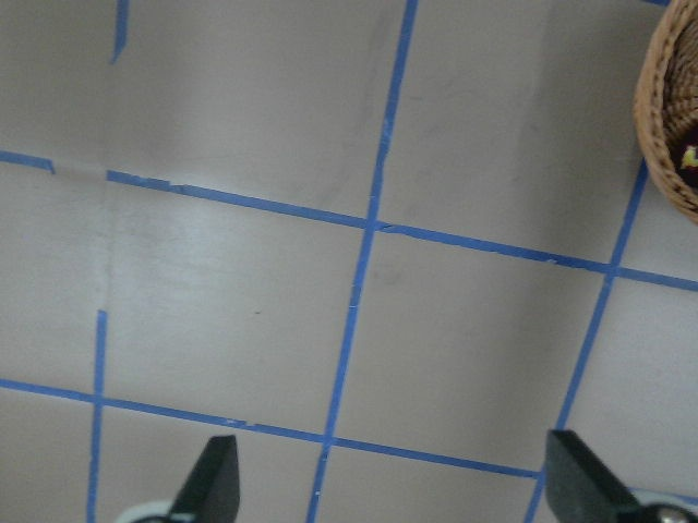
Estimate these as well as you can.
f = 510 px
[INFO] distance, fingertips to the basket near <658, 78> (millimetres): 359
